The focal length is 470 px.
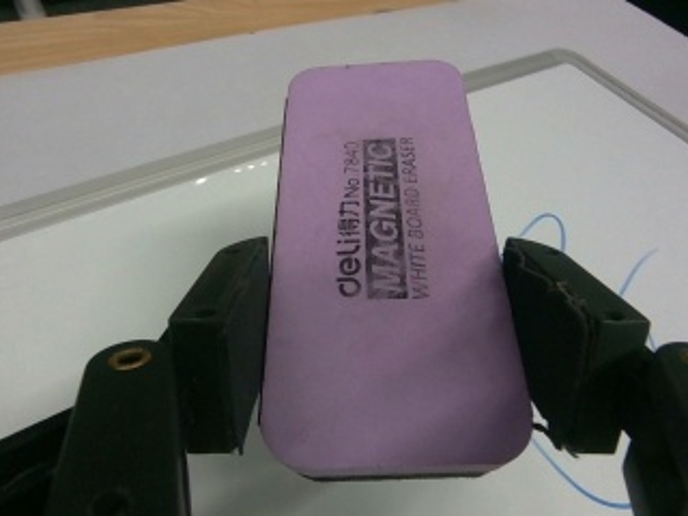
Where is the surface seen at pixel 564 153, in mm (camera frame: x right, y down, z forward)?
(133, -63, 282)

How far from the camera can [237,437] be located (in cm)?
7.7

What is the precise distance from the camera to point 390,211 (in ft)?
0.350

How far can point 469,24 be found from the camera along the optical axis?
386 millimetres

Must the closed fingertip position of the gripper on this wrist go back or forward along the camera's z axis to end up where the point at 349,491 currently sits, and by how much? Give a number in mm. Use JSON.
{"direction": "forward", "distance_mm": 35}

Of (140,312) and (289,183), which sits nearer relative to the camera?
(289,183)

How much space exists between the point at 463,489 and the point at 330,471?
9.4 centimetres

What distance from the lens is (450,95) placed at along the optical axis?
0.441 feet

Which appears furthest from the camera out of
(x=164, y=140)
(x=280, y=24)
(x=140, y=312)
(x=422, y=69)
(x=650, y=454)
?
(x=280, y=24)

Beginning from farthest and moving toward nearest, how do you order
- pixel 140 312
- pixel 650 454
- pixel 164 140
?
pixel 164 140, pixel 140 312, pixel 650 454

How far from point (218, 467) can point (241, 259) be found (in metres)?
0.088

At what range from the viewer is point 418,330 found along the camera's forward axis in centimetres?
9.2

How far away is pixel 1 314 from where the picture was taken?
164 mm

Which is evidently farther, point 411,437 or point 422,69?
point 422,69

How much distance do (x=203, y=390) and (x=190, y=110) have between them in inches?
8.77

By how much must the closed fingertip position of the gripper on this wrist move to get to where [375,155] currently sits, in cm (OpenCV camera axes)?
(-0.1, -3.4, 0.5)

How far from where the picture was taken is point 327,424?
8.4cm

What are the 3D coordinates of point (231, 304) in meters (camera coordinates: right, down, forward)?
(-0.018, 0.008, 0.076)

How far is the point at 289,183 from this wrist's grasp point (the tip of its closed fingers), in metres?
0.034

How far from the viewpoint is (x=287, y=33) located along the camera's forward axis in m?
0.333

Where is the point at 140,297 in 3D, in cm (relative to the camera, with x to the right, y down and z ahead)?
(-7.8, 1.5, 17.7)

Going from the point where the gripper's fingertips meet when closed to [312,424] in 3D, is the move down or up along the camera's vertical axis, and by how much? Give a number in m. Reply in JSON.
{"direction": "down", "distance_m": 0.022}

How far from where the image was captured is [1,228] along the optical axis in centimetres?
18.5

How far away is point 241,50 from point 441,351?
0.925 ft

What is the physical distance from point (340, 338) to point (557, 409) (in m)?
0.040

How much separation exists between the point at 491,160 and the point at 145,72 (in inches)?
8.30

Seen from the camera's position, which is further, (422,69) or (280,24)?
(280,24)
